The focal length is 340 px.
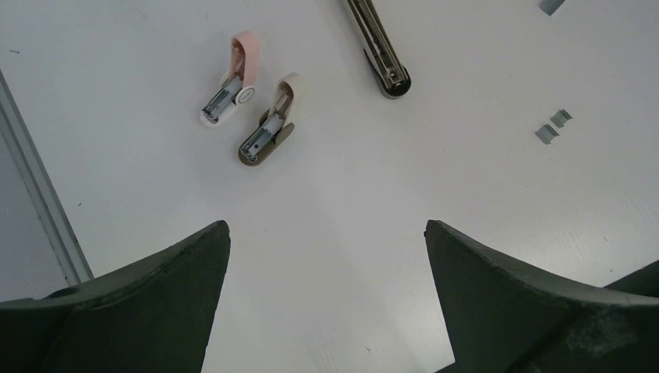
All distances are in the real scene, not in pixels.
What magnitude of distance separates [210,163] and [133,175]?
87 mm

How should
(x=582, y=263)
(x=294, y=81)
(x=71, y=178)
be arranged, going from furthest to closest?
1. (x=71, y=178)
2. (x=582, y=263)
3. (x=294, y=81)

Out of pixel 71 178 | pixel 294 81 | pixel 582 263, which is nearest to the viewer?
pixel 294 81

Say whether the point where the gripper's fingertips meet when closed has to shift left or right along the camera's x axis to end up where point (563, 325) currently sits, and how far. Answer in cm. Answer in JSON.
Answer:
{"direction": "right", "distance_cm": 4.5}

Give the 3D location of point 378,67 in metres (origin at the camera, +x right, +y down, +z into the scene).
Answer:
(0.046, -0.122, 0.334)

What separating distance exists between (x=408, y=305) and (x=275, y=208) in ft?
0.55

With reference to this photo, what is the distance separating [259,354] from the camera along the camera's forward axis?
0.34 m

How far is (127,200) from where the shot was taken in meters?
0.36

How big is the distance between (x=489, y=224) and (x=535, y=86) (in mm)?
151

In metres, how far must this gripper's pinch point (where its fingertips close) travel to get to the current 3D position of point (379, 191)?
0.20

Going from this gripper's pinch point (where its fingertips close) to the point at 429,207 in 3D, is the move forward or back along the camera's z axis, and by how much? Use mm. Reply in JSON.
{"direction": "forward", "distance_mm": 194}

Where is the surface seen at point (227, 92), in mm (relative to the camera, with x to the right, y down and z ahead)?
(-108, -99, 344)

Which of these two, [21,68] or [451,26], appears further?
[21,68]

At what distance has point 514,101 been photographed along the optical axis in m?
0.34

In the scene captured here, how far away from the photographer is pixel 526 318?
74mm

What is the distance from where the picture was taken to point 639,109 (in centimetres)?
33.7

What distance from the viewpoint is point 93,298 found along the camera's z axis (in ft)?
0.22

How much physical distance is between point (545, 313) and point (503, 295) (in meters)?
0.02

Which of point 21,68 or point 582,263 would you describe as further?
point 21,68

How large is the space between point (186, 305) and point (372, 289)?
0.26 m

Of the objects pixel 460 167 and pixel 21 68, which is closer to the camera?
pixel 460 167

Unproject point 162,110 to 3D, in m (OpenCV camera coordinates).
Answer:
(-0.187, -0.086, 0.366)

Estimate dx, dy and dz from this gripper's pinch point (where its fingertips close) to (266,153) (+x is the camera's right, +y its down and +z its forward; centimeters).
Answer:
(-6.7, -5.5, 19.9)

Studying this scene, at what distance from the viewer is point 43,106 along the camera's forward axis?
37.4cm

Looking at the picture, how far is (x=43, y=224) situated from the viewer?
14.46 inches

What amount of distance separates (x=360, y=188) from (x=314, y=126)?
0.08 metres

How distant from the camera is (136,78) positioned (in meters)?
0.37
